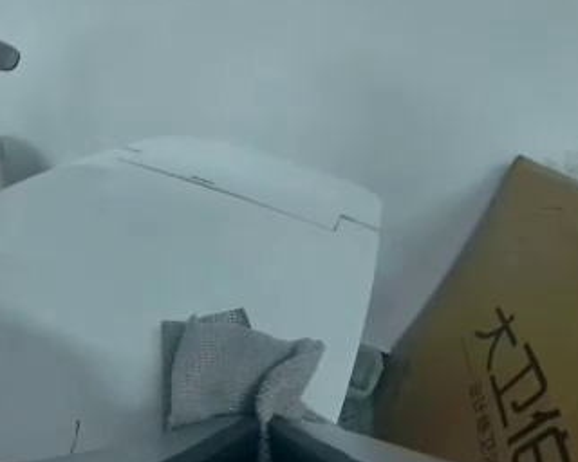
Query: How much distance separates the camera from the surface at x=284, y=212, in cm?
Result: approx. 30.6 centimeters
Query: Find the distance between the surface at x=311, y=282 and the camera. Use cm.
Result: approx. 21.1 centimeters
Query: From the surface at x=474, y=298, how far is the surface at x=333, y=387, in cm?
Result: approx. 43.2 centimeters
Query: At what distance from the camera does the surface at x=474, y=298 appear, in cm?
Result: approx. 43.6 centimeters
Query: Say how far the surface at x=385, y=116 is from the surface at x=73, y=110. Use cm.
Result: approx. 81.7 centimeters
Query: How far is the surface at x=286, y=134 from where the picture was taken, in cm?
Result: approx. 56.5 centimeters
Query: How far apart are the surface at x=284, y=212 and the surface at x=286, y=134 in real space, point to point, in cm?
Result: approx. 31.5 centimeters
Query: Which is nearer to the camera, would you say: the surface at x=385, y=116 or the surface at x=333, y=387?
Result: the surface at x=333, y=387
